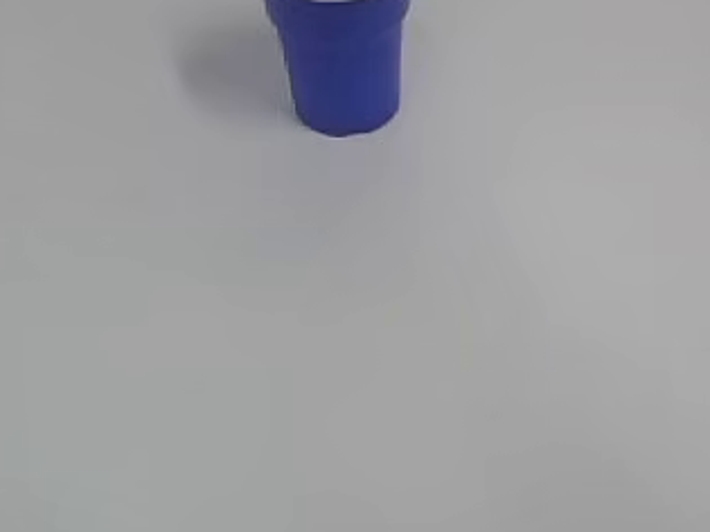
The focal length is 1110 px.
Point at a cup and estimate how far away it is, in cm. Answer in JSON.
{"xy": [332, 21], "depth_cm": 44.7}
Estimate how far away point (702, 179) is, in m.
0.494
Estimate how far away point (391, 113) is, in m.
0.512
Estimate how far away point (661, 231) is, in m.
0.476
